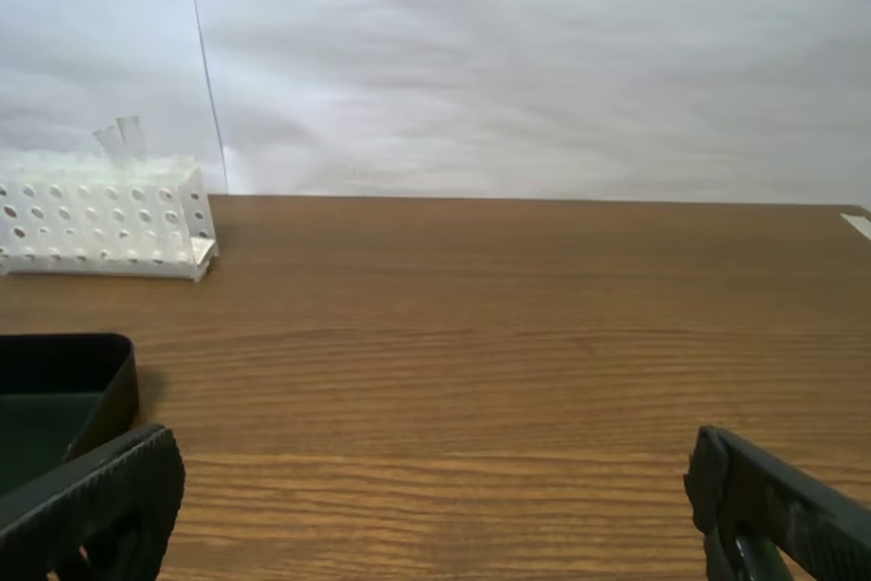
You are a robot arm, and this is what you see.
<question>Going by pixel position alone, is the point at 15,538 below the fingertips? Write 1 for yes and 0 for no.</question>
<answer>1.</answer>
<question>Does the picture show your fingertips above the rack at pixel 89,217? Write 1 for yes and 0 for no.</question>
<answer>0.</answer>
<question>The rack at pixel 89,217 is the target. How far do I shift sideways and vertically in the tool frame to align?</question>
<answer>Left: 29.0 cm, down: 7.5 cm.</answer>
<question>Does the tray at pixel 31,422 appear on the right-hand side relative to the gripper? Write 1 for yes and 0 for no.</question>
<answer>0</answer>
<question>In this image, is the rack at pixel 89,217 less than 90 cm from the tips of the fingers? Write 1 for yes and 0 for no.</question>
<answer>1</answer>
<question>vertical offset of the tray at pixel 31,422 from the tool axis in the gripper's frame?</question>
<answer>Down: 14.6 cm.</answer>
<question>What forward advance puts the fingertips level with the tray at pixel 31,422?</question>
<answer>16.8 cm.</answer>
